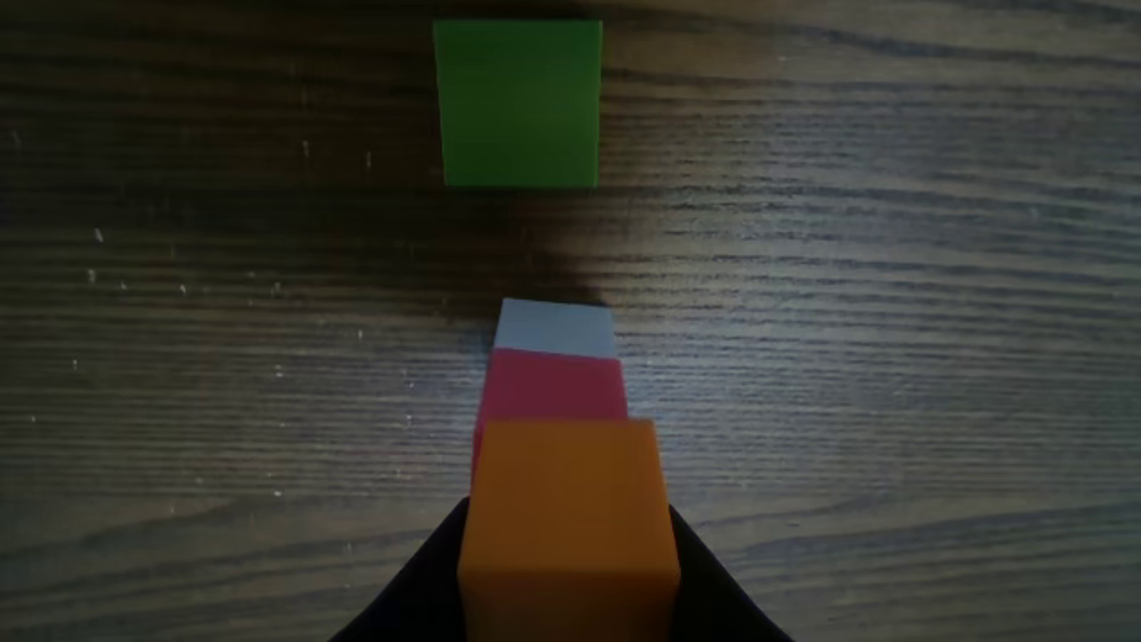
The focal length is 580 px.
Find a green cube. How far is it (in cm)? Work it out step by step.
Pixel: (517, 65)
Opposite edges: (441, 103), (598, 103)
Size in the image = 598 - 441 = 157 px
True size ≈ 2.5 cm
Distance from the camera = focal length * true size / size in the image = 580 * 2.5 / 157 = 9.2 cm
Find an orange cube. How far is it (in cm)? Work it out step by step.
Pixel: (567, 555)
Opposite edges: (466, 530), (671, 530)
Size in the image = 671 - 466 = 205 px
True size ≈ 2.7 cm
Distance from the camera = focal length * true size / size in the image = 580 * 2.7 / 205 = 7.6 cm
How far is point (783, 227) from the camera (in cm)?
13.1
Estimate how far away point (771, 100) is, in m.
0.119
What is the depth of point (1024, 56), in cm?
11.5
